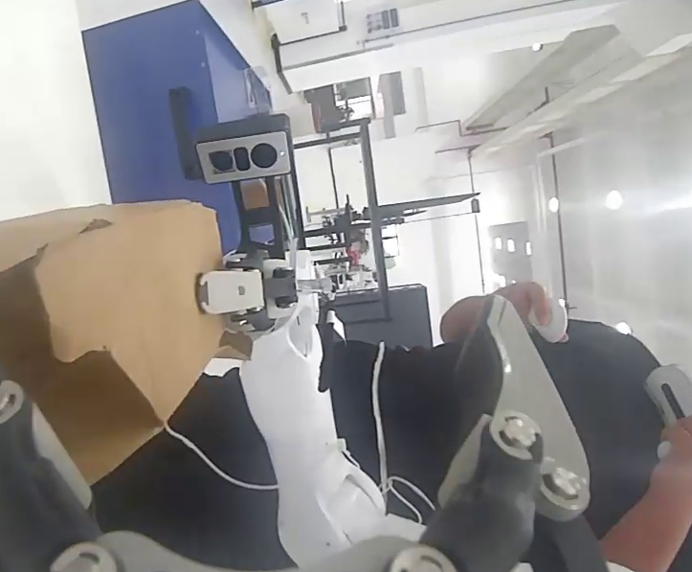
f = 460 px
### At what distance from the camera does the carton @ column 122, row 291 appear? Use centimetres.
The camera is 14.5 centimetres from the carton @ column 122, row 291.

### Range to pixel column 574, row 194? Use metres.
Its depth is about 6.941 metres.

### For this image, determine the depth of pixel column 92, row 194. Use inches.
Roughly 22.2 inches.

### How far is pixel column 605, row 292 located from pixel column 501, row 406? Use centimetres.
Somewhere around 716.3 centimetres.

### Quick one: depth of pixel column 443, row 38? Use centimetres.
About 555.8 centimetres from the camera.

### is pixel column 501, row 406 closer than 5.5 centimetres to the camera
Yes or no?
no

